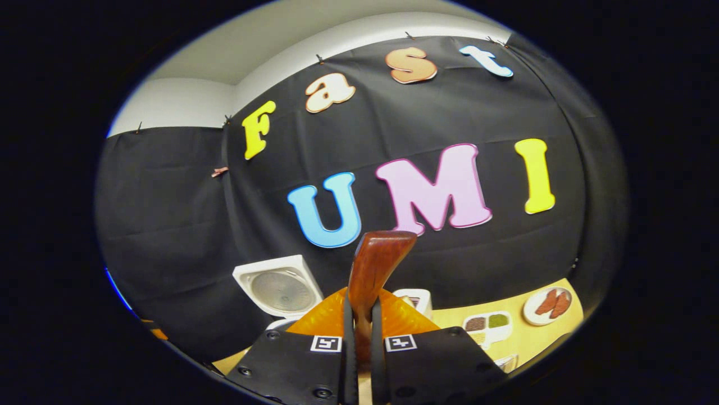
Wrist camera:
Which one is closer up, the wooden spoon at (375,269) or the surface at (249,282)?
the wooden spoon at (375,269)
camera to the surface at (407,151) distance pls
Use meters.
around 0.580 meters
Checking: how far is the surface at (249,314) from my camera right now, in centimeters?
around 81.3 centimeters
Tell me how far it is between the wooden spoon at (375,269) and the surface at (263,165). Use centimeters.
around 90.9 centimeters
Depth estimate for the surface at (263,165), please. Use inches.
around 31.6 inches
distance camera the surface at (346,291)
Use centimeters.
around 12.0 centimeters
